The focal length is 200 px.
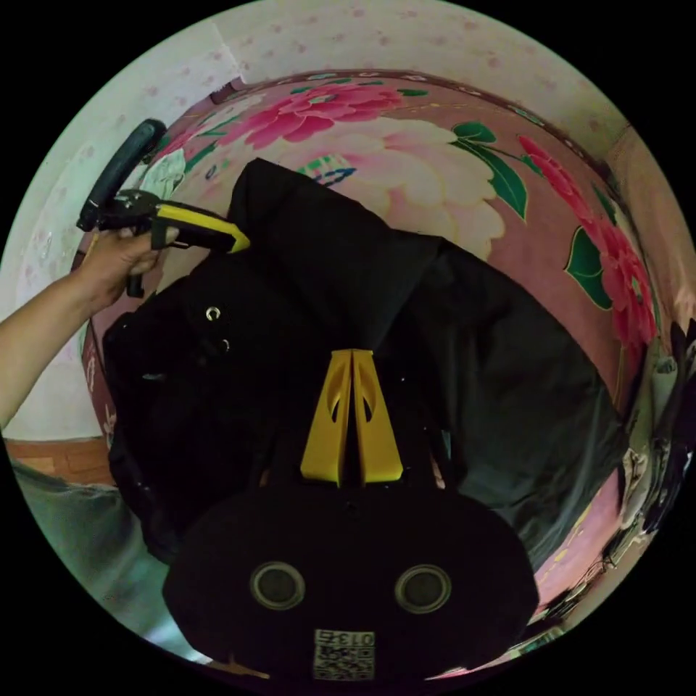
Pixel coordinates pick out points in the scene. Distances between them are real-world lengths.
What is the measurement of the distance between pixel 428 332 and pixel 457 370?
49 mm

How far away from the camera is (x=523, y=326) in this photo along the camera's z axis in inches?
7.14

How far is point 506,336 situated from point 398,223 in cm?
20.5

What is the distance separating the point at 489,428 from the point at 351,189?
385 mm

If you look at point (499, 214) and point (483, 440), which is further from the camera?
point (499, 214)

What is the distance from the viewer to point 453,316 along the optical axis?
0.198 meters

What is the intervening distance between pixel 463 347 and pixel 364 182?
12.00 inches

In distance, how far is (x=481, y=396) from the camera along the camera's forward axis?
0.185 metres

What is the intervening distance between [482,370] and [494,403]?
1.53 inches

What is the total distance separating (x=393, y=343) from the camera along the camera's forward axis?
8.06 inches

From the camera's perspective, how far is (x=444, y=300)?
7.90 inches

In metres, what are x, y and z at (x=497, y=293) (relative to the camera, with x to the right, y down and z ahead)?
(0.168, -0.069, 0.188)

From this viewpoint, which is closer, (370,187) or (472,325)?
(472,325)

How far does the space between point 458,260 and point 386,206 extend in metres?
0.143

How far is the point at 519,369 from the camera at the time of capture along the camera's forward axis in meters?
0.183

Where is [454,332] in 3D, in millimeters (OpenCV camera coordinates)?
(110, -23, 196)

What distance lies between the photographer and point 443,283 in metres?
0.203

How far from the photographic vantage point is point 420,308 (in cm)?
20.0

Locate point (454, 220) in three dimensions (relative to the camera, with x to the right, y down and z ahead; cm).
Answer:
(15.6, -19.9, 23.8)

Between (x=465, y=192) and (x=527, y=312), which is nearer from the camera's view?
(x=527, y=312)

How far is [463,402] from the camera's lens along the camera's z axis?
17.8 cm
